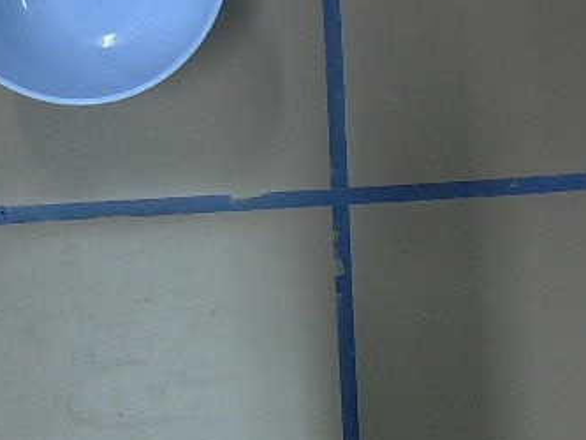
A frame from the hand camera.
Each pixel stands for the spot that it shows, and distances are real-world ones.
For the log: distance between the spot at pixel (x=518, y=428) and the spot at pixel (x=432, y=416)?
Roughly 2.1 in

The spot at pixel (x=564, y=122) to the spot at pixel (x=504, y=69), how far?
Roughly 1.8 in

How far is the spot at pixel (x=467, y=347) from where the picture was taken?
Roughly 19.1 in

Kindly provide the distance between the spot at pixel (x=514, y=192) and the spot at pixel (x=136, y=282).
Roughly 9.0 in

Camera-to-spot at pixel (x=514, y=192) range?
Roughly 19.0 in

